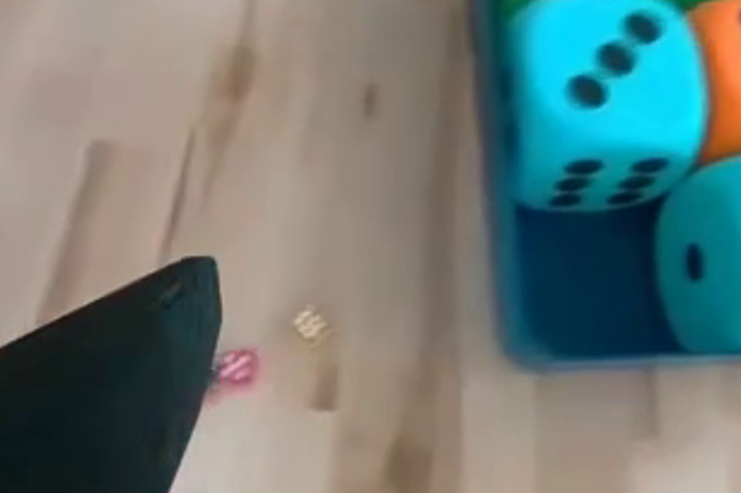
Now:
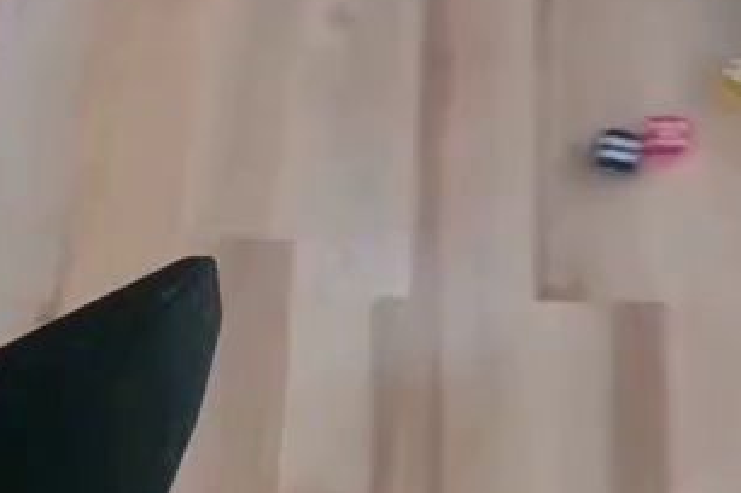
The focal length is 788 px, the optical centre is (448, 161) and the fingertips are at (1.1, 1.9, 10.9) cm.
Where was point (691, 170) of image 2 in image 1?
[254, 399]
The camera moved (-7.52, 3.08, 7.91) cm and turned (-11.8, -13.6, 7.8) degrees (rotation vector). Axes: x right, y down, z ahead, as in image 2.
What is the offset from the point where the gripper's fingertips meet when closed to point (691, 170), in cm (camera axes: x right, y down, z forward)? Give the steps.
Match in image 1: (254, 399)
Lens distortion: small
With the camera's turn undone = (254, 399) rotated by (11.8, 13.6, -7.8) degrees = (470, 236)
Disparity in x = 470 − 691 = -221 px
Pixels from centre = 470 − 448 = 22 px
Depth = (focal length × move right − pixels from centre × move ahead) ÷ disparity = (788 × (-7.52) − 22 × 7.91) ÷ (-221) = (-5925.76 − 174.02) ÷ (-221) = -6099.78 ÷ (-221) = 27.6 cm
Right of the camera = (x − centre x) × depth ÷ focal length = (691 − 448) × 27.6 ÷ 788 = 8.5 cm
Down from the camera = (y − centre y) × depth ÷ focal length = (170 − 161) × 27.6 ÷ 788 = 0.3 cm
From the fingertips = (right, down, depth) − fingertips = (8.5, 0.3, 27.6) − (1.1, 1.9, 10.9) = (7.4, -1.6, 16.7) cm
If I closed now, would that point be between the fingertips? no
